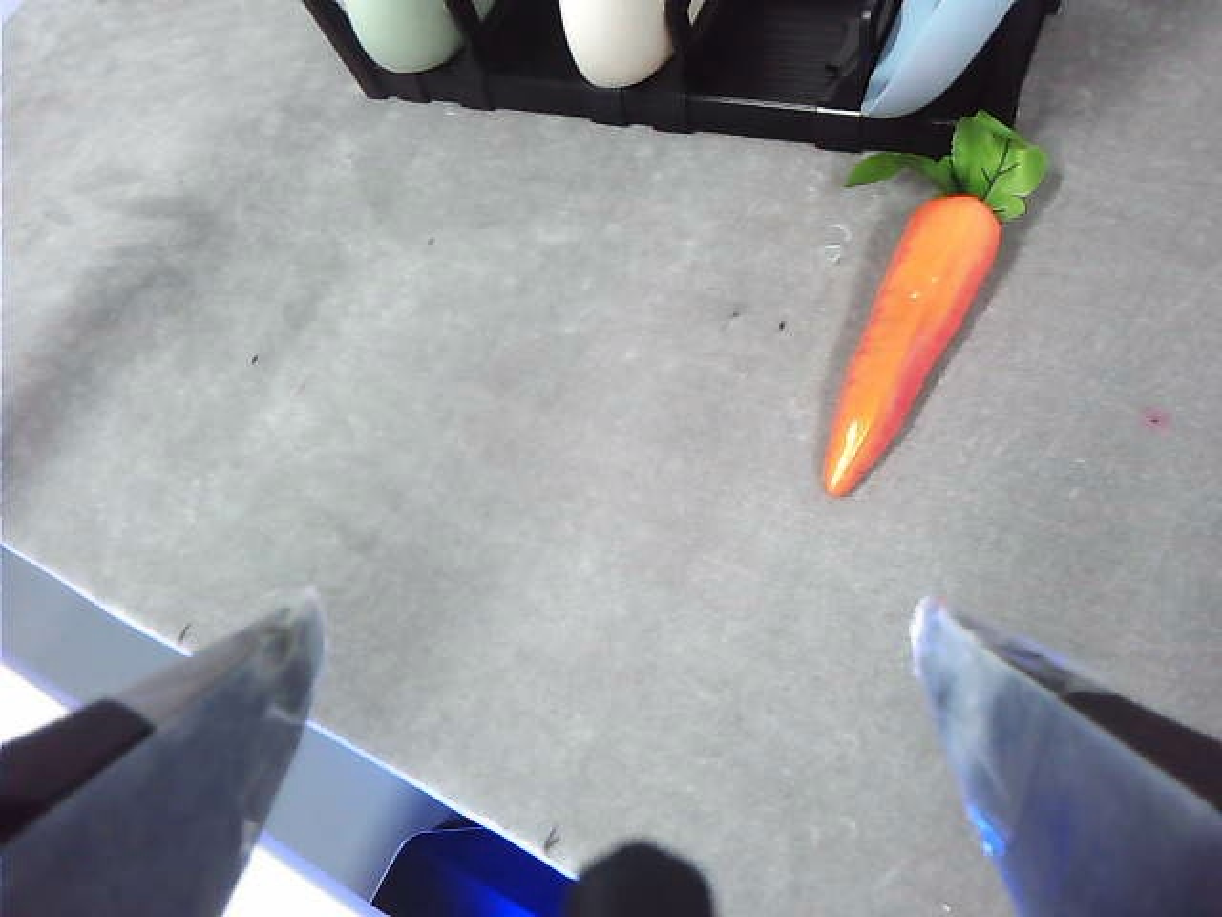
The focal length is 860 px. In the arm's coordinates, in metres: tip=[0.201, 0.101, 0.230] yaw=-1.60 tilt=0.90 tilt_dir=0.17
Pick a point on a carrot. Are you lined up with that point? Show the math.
Carrot: pixel (915, 344)
Spot straight below the gripper: (761, 808)
Offset right in the picture ~ 0.079 m
Offset up in the picture ~ 0.172 m
Picture right, in the arm's axes = (cos(yaw), sin(yaw)) = (cos(-1.60), sin(-1.60)) = (-0.029, -1.000)
Picture up, in the arm's axes = (-sin(yaw), cos(yaw)) = (1.000, -0.029)
Move = offset right * picture right + offset up * picture up = 0.079 * (-0.029, -1.000) + 0.172 * (1.000, -0.029) = (0.170, -0.084) m
New position = tip + move = (0.201, 0.101) + (0.170, -0.084) = (0.371, 0.017) m
Distance to move = sqrt(0.170**2 + (-0.084)**2) = 0.190 m
Lined up (within 0.02 m)? 0.190 >= 0.02, so no
